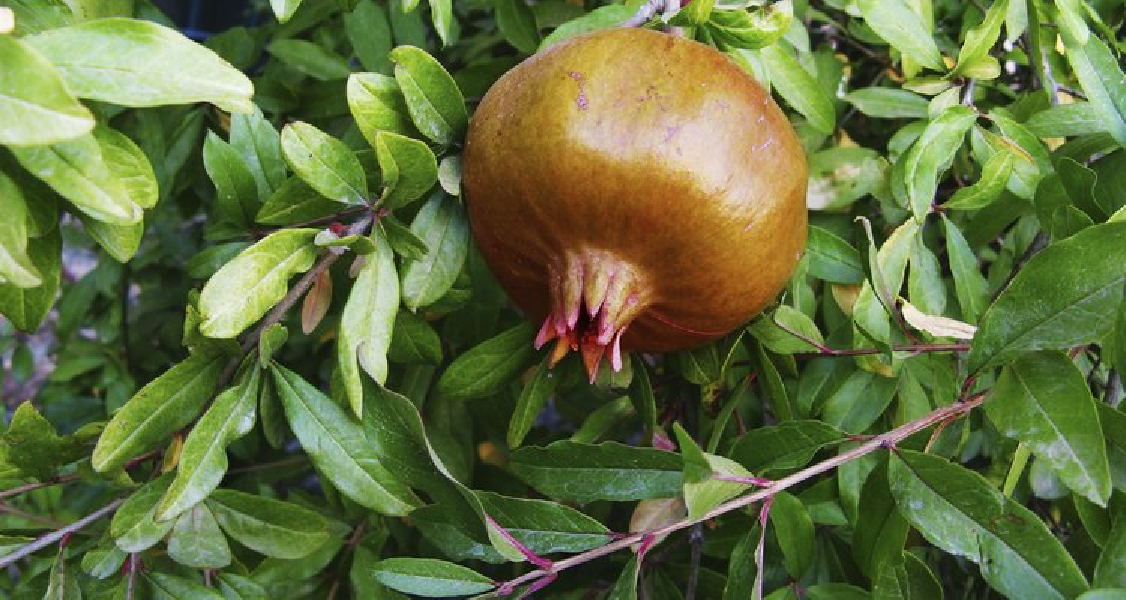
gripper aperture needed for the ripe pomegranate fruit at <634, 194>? 3.3 in
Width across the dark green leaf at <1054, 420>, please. 0.8 in
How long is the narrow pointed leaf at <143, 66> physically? 2.0 in
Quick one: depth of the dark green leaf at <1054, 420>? 14.2 in
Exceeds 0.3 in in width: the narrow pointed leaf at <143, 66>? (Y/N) Y
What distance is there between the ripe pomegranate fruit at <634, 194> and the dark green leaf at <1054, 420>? 4.3 in
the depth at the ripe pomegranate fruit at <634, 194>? 14.5 in
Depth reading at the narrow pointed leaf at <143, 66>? 14.0 in
